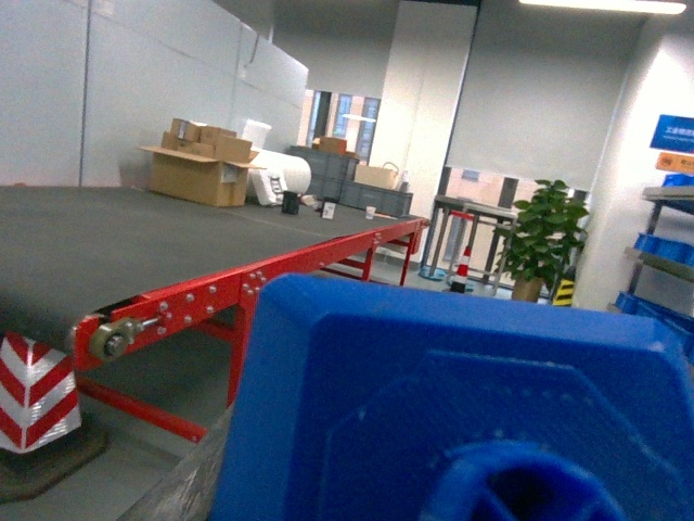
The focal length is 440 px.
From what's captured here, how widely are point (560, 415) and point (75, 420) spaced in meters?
1.850

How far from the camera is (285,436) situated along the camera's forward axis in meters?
0.072

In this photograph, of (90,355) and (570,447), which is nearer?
(570,447)

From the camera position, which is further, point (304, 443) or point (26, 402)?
point (26, 402)

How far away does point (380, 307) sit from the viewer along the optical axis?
0.243ft

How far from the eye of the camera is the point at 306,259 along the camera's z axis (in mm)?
1736

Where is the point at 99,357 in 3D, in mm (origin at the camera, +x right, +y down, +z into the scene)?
(-490, 166, 822)

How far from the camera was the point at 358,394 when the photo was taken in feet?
0.233

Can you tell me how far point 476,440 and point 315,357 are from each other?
0.098 ft

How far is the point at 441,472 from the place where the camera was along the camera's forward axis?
0.229ft

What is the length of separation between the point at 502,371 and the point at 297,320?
0.035 metres

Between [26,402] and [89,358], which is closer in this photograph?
[89,358]

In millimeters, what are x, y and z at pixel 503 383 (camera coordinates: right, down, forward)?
(24, 19, 72)

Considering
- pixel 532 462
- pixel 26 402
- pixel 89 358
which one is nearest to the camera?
pixel 532 462

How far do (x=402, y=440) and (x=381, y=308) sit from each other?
0.022 m

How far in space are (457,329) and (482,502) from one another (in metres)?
0.026

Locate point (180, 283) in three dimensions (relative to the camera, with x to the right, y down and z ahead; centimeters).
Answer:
(-44.1, 3.3, 108.2)

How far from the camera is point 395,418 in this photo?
7.1 centimetres

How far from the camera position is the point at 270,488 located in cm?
7.6

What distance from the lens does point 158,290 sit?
3.316ft

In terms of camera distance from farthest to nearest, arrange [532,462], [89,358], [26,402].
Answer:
[26,402] > [89,358] > [532,462]

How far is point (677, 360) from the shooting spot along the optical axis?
7.6 cm
